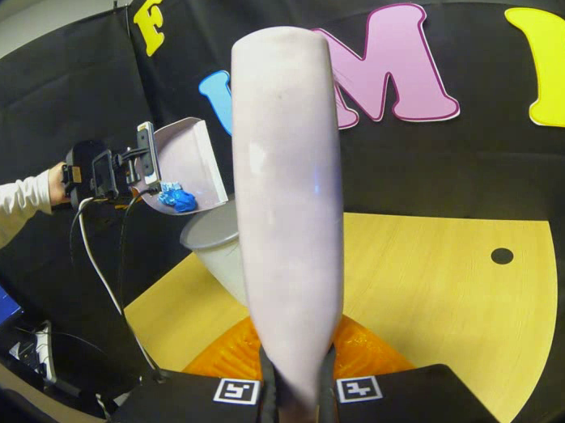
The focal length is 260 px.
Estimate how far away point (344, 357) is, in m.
0.085
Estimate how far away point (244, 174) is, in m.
0.089
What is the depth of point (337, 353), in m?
0.088
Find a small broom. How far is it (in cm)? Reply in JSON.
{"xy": [290, 214], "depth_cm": 8.5}
